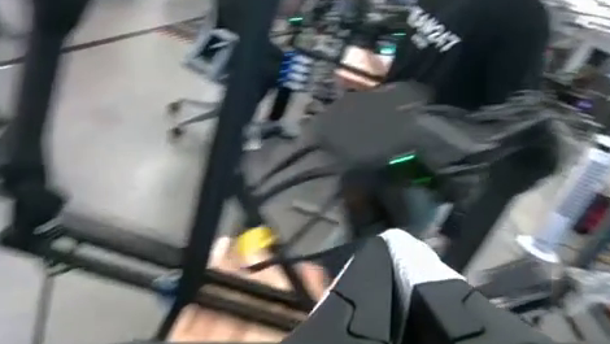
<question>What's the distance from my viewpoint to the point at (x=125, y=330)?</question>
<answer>Somewhere near 1.36m.</answer>
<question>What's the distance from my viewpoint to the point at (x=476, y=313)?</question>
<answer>Somewhere near 0.06m.</answer>
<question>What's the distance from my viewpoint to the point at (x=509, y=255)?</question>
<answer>Somewhere near 2.58m.</answer>
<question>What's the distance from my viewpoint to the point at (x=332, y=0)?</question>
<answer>Somewhere near 2.45m.</answer>
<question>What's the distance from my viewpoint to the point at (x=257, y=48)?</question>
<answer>Somewhere near 0.48m.</answer>
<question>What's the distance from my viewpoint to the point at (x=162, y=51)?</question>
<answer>Somewhere near 3.68m.</answer>
